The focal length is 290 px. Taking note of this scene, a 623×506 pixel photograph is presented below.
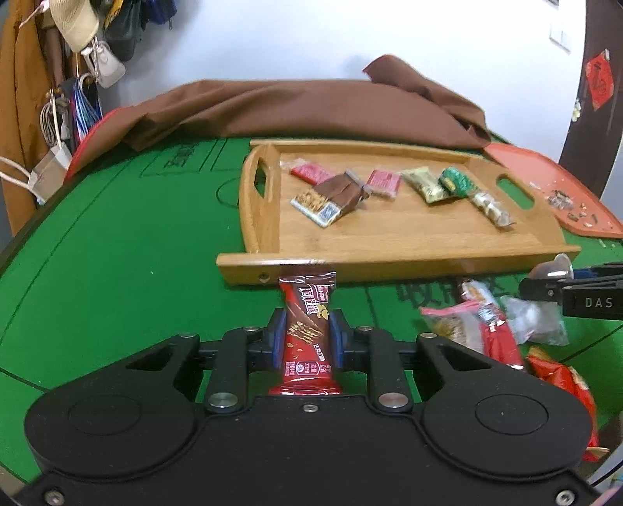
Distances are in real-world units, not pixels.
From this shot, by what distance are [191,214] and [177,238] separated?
0.135ft

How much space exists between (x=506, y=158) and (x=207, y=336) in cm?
64.9

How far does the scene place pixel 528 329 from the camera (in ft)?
0.54

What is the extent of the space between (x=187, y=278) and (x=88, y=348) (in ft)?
0.33

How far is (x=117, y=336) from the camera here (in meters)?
0.17

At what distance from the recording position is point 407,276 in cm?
21.9

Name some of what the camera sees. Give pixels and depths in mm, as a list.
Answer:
- red chocolate-wafer packet (308, 331): 146 mm
- wooden tray (409, 268): 213 mm

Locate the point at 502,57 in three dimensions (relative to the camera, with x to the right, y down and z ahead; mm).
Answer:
(795, -781, 808)

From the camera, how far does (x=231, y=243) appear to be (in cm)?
25.6

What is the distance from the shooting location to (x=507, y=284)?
8.88 inches

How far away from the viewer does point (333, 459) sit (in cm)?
4.3

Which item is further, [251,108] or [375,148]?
[251,108]

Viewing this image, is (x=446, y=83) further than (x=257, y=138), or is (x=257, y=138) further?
(x=446, y=83)

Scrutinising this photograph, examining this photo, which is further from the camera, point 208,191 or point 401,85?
point 401,85

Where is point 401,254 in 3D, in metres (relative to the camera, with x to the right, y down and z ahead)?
(0.067, 0.006, 0.208)

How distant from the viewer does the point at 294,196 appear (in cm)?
30.2

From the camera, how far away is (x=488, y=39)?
30.22 inches

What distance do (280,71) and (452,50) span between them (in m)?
0.66
